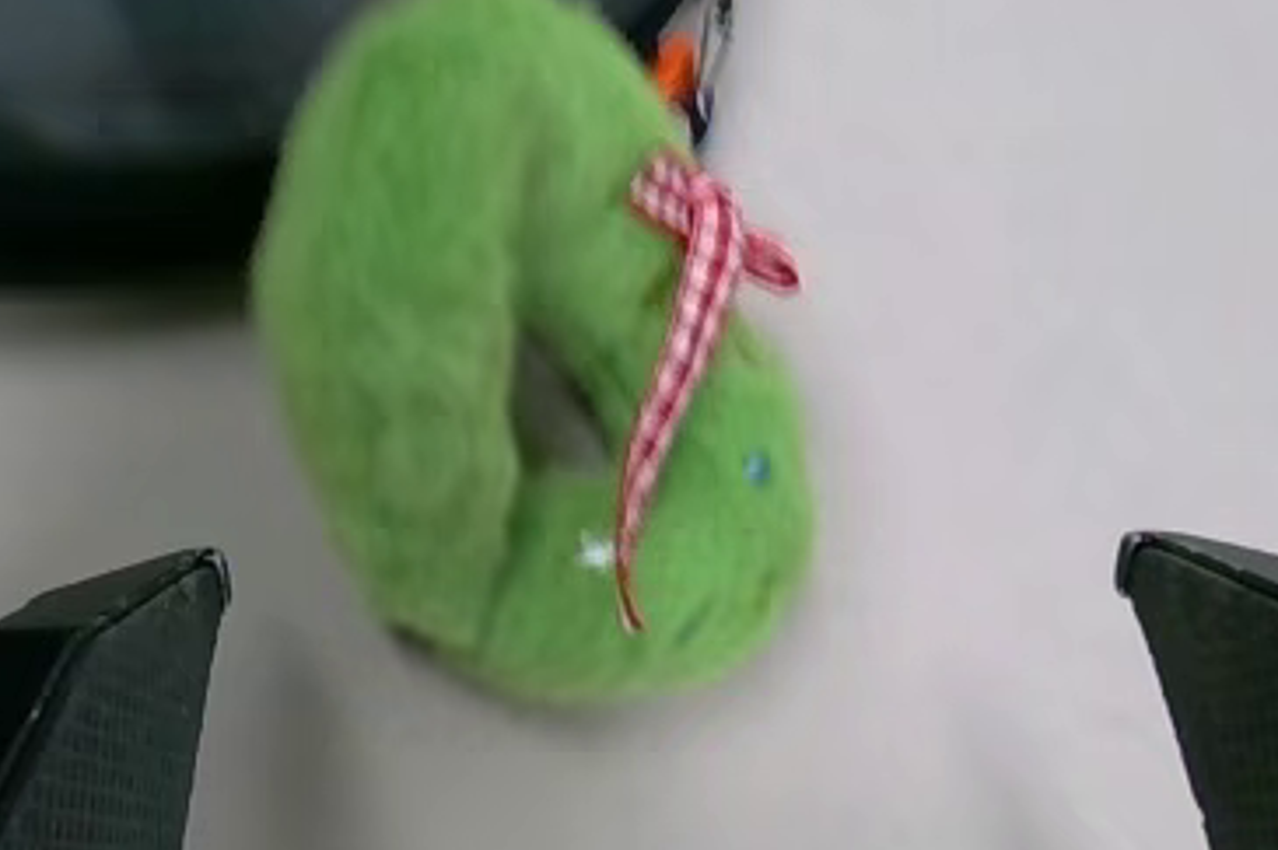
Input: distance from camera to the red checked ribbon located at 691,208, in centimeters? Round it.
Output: 14 centimeters
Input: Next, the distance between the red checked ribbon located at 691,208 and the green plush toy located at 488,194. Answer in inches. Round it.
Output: 1 inch
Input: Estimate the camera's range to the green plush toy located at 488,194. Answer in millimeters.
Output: 124 millimeters
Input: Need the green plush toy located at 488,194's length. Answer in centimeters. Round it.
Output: 7 centimeters
